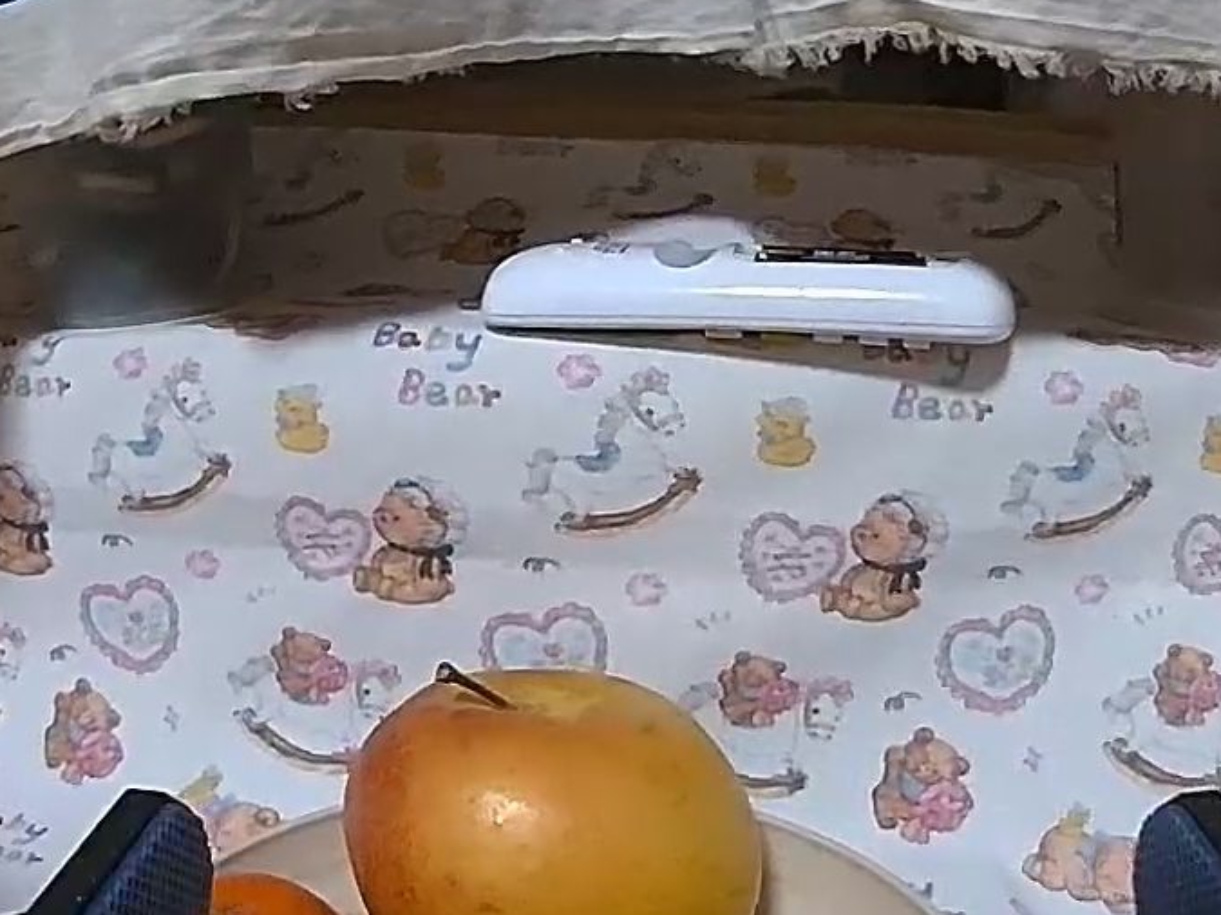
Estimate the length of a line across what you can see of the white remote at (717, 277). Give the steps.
Real size ≈ 13.7 cm
Endpoints: (494, 270), (1011, 288)
Size in the image = √((1011 - 494)² + (288 - 270)²) = 517 px
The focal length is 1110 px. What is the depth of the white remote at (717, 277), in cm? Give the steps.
Depth = focal length · real size / size in the image = 1110 · 13.7 / 517 = 29.4 cm
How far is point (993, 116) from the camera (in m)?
0.425
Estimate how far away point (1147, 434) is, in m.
0.299
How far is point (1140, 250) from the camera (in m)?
0.330
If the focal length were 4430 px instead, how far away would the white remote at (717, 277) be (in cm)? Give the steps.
Depth = focal length · real size / size in the image = 4430 · 13.7 / 517 = 117.4 cm
